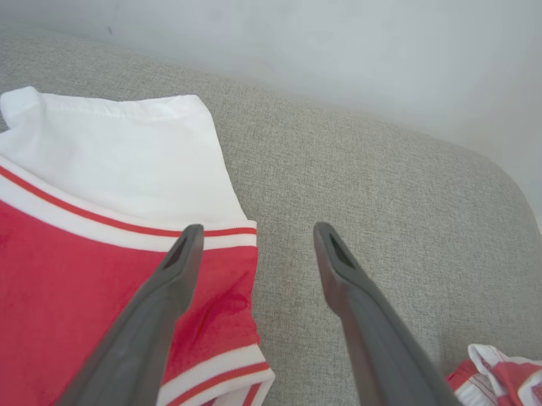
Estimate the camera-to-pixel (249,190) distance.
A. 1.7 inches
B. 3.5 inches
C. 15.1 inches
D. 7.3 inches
D.
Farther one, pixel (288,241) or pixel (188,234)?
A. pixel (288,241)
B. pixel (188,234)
A.
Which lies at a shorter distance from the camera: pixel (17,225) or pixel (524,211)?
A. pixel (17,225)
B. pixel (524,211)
A.
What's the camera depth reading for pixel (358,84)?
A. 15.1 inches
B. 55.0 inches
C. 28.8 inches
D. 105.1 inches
A.
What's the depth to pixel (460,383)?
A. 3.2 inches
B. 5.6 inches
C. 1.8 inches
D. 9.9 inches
B.
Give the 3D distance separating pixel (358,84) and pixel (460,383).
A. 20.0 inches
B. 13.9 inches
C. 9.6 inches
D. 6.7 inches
B.
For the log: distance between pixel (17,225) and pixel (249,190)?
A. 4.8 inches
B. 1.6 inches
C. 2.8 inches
A.
